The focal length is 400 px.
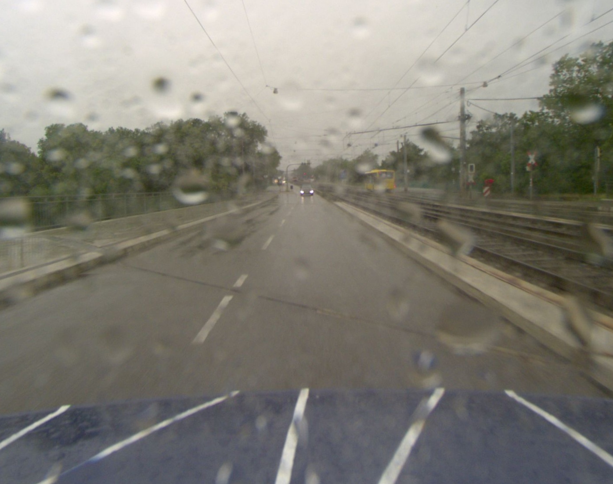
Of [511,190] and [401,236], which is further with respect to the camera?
[511,190]

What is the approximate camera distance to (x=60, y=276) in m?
7.38

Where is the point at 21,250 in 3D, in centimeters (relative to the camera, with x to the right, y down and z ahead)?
(-725, 18, 1027)

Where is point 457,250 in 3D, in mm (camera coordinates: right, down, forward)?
(3510, 168, 9395)

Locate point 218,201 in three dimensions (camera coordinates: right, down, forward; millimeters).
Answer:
(-8931, -4202, 40127)

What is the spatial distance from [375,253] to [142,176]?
43.1 meters

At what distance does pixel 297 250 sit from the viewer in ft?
34.7

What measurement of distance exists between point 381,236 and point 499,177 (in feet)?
127

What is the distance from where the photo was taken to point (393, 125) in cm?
4056

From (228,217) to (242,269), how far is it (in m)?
14.0

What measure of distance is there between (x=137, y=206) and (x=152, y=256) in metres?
12.2

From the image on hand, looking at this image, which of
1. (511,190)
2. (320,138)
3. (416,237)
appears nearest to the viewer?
(416,237)

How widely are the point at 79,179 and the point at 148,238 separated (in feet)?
194

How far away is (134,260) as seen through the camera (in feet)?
32.5

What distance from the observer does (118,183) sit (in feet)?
154

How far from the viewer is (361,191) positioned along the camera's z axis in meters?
56.2

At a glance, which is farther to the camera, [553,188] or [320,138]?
[320,138]

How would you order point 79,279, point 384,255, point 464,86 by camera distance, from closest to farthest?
point 79,279, point 384,255, point 464,86

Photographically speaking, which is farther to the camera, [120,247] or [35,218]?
[35,218]

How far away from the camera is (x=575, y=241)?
32.2 ft

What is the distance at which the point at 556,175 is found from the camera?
3963cm

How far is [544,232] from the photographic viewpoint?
11154mm

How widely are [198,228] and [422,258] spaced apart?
34.9ft
